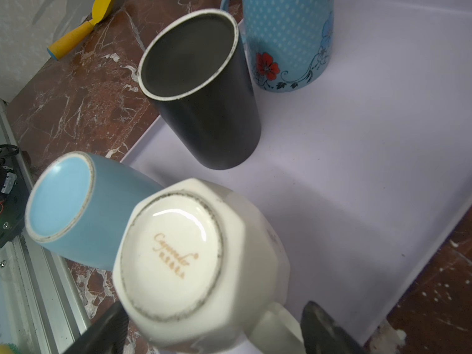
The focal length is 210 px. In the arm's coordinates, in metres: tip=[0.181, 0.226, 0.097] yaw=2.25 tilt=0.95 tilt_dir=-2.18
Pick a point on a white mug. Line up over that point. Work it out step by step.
White mug: pixel (201, 269)
Spot straight below the gripper: (209, 310)
Gap right in the picture ≈ 0.007 m (measured parallel to the ground, though from here the point appears left of the landing spot)
Gap up in the picture ≈ 0.014 m
Picture right, in the arm's axes = (cos(yaw), sin(yaw)) = (cos(2.25), sin(2.25)) = (-0.628, 0.778)
Picture up, in the arm's axes = (-sin(yaw), cos(yaw)) = (-0.778, -0.628)
Move = gap right · picture right + gap up · picture up = 0.007 · (-0.628, 0.778) + 0.014 · (-0.778, -0.628) = (-0.015, -0.003) m
Target = tip + move = (0.181, 0.226) + (-0.015, -0.003) = (0.166, 0.223) m
Distance to move = √((-0.015)² + (-0.003)²) = 0.015 m
Lined up already (within 0.02 m)? 0.015 < 0.02, so yes
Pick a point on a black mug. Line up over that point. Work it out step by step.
Black mug: pixel (193, 71)
Spot straight below the gripper: (209, 310)
Gap right in the picture ≈ -0.007 m
Gap up in the picture ≈ 0.134 m
Picture right, in the arm's axes = (cos(yaw), sin(yaw)) = (cos(2.25), sin(2.25)) = (-0.628, 0.778)
Picture up, in the arm's axes = (-sin(yaw), cos(yaw)) = (-0.778, -0.628)
Move = gap right · picture right + gap up · picture up = -0.007 · (-0.628, 0.778) + 0.134 · (-0.778, -0.628) = (-0.100, -0.090) m
Target = tip + move = (0.181, 0.226) + (-0.100, -0.090) = (0.081, 0.136) m
Distance to move = √((-0.100)² + (-0.090)²) = 0.135 m
Lined up already (within 0.02 m)? 0.135 ≥ 0.02, so no
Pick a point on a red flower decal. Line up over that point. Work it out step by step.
Red flower decal: pixel (268, 69)
Spot straight below the gripper: (209, 310)
Gap right in the picture ≈ 0.041 m
Gap up in the picture ≈ 0.193 m
Picture right, in the arm's axes = (cos(yaw), sin(yaw)) = (cos(2.25), sin(2.25)) = (-0.628, 0.778)
Picture up, in the arm's axes = (-sin(yaw), cos(yaw)) = (-0.778, -0.628)
Move = gap right · picture right + gap up · picture up = 0.041 · (-0.628, 0.778) + 0.193 · (-0.778, -0.628) = (-0.176, -0.089) m
Target = tip + move = (0.181, 0.226) + (-0.176, -0.089) = (0.005, 0.137) m
Distance to move = √((-0.176)² + (-0.089)²) = 0.197 m
Lined up already (within 0.02 m)? 0.197 ≥ 0.02, so no
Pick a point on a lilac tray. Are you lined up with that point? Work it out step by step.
Lilac tray: pixel (385, 145)
Spot straight below the gripper: (209, 310)
Gap right in the picture ≈ 0.121 m
Gap up in the picture ≈ 0.107 m
Picture right, in the arm's axes = (cos(yaw), sin(yaw)) = (cos(2.25), sin(2.25)) = (-0.628, 0.778)
Picture up, in the arm's axes = (-sin(yaw), cos(yaw)) = (-0.778, -0.628)
Move = gap right · picture right + gap up · picture up = 0.121 · (-0.628, 0.778) + 0.107 · (-0.778, -0.628) = (-0.159, 0.027) m
Target = tip + move = (0.181, 0.226) + (-0.159, 0.027) = (0.022, 0.253) m
Distance to move = √((-0.159)² + 0.027²) = 0.161 m
Lined up (within 0.02 m)? 0.161 ≥ 0.02, so no
